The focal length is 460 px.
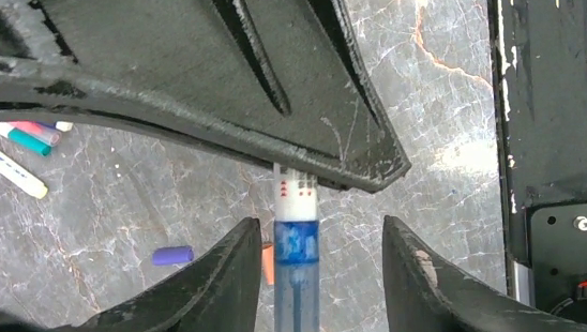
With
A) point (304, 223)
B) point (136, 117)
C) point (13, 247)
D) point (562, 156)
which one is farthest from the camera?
point (13, 247)

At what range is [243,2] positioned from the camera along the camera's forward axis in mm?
102

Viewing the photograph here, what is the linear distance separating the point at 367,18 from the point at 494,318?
28.4cm

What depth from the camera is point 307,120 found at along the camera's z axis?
0.11 meters

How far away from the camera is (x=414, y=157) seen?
33.7cm

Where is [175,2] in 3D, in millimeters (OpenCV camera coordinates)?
(-25, -35, 103)

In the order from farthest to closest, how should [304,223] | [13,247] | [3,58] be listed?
1. [13,247]
2. [304,223]
3. [3,58]

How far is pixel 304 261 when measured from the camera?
12.6 centimetres

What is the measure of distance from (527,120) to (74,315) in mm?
399

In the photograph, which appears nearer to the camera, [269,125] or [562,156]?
[269,125]

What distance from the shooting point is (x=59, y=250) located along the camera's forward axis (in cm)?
39.8

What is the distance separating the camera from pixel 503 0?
1.004 ft

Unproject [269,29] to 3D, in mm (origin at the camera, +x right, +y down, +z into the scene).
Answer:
(-5, -32, 111)

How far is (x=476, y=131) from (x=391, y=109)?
6.3 cm

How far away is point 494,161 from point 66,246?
0.35 metres

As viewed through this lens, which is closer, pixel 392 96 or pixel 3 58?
pixel 3 58

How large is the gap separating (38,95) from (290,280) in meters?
0.07

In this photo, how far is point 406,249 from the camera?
0.11 meters

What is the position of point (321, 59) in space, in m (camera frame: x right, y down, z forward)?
(0.007, -0.027, 0.116)

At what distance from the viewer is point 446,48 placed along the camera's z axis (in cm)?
31.8

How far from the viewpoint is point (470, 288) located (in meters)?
0.09

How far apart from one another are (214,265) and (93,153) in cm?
30.8

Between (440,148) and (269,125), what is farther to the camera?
(440,148)
